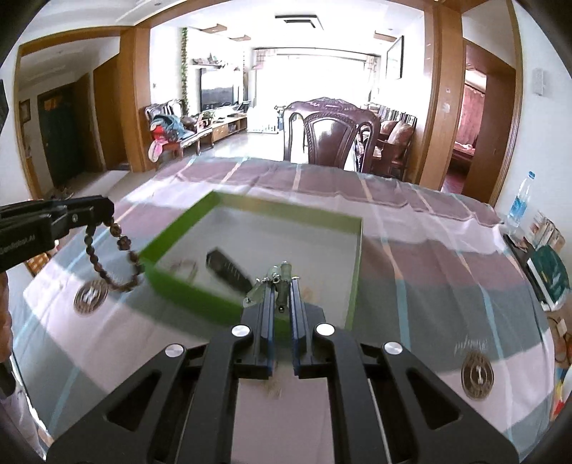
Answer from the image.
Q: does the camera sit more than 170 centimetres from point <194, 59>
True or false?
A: True.
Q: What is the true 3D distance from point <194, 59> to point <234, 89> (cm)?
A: 158.9 centimetres.
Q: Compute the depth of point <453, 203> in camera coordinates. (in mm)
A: 558 millimetres.
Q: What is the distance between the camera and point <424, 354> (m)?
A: 0.212 metres.
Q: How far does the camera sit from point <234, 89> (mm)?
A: 4312 millimetres.
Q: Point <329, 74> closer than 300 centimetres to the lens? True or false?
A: False.
